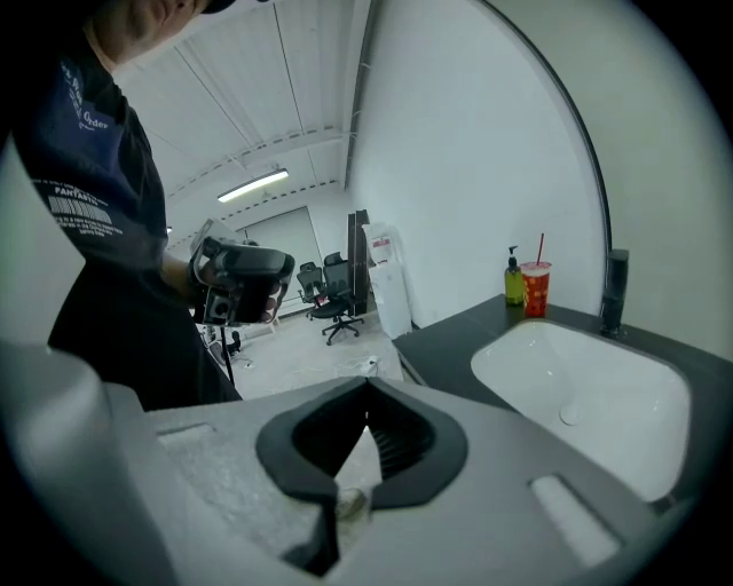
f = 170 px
Relative to the camera, the point at x=305, y=213 sits at a depth of 3.86 metres.
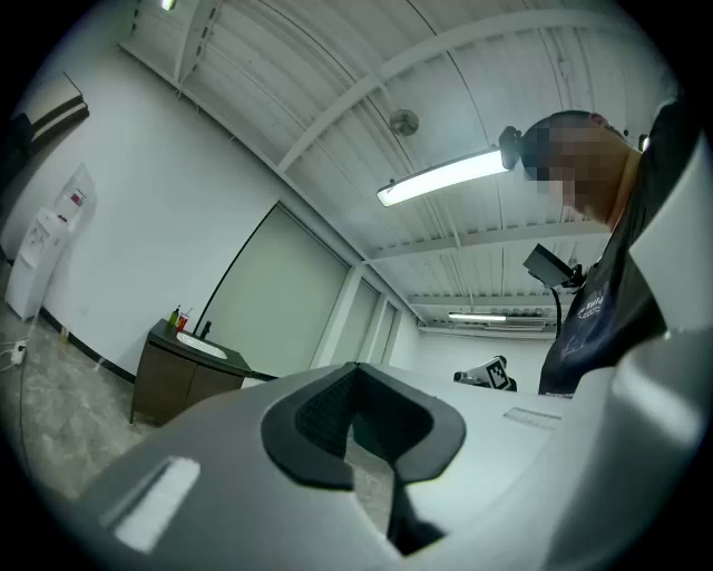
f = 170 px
Relative to the camera, the point at x=438, y=220 sits at a depth of 1.89 metres.
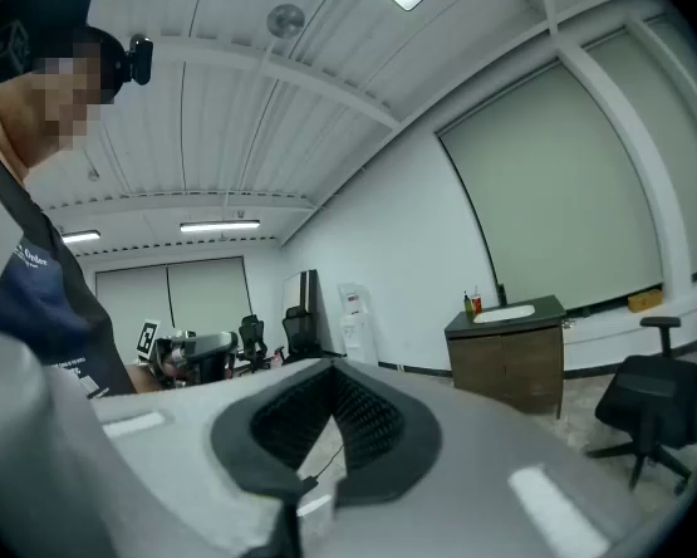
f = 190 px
Relative to the camera, the point at x=477, y=272 sits at a depth of 1.53 metres.
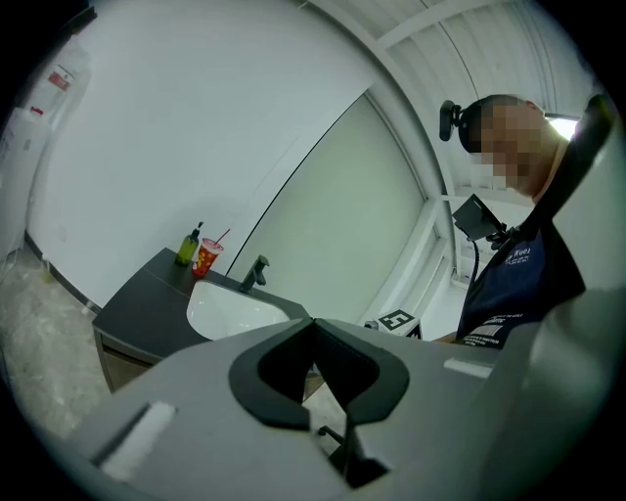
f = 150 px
Relative to the camera, the point at x=233, y=276 sits at a depth of 0.85 metres.
